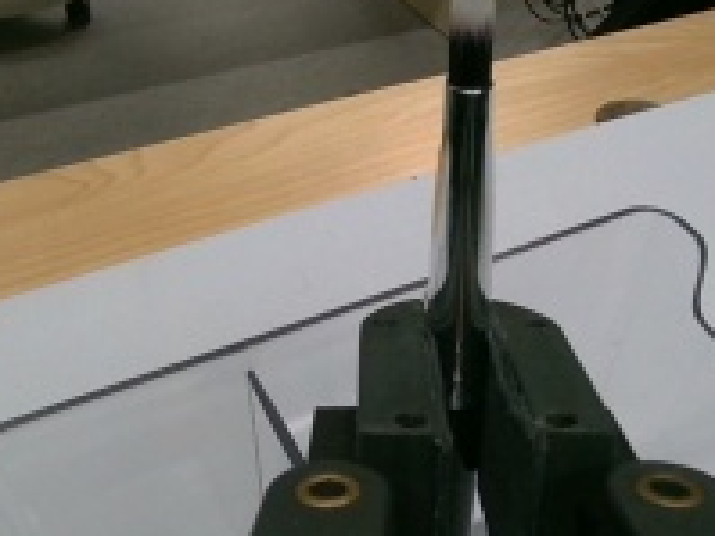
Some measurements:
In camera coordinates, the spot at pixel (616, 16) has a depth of 141.7 centimetres.
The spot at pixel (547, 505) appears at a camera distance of 7.6 centimetres.
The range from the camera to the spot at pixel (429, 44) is 168.3 centimetres.
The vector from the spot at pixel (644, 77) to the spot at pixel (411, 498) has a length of 40.4 centimetres.
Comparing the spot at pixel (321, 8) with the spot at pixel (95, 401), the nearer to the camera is the spot at pixel (95, 401).
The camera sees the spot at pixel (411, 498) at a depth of 7.8 centimetres.
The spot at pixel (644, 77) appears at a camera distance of 43.0 centimetres.
